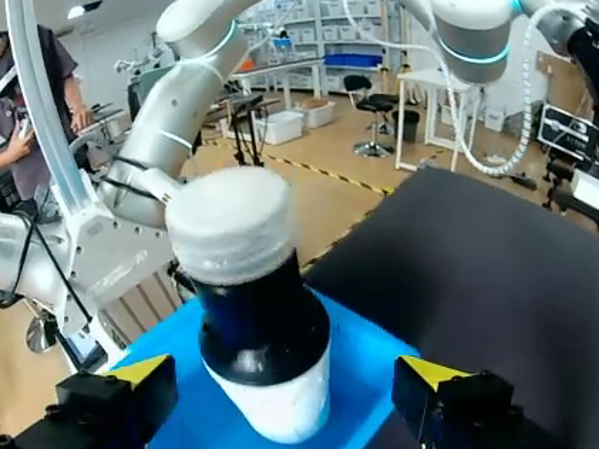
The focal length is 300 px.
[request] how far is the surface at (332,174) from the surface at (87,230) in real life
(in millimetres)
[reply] ~1947 mm.
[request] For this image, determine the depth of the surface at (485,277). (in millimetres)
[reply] ~303 mm.
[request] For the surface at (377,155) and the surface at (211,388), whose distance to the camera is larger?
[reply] The surface at (377,155).
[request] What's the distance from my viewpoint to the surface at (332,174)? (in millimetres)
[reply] ~2179 mm.
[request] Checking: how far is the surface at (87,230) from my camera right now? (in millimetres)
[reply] ~343 mm.
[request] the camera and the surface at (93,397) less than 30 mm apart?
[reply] No.
